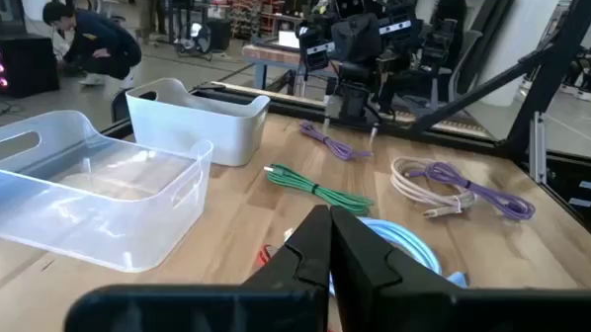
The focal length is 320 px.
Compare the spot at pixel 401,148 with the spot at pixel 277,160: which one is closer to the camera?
The spot at pixel 277,160
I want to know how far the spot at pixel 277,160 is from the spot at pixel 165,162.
Roughly 17.1cm
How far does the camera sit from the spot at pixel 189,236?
Roughly 33.6cm
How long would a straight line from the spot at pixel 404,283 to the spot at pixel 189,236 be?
Roughly 31.2cm
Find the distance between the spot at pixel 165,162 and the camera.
Roughly 42.6cm
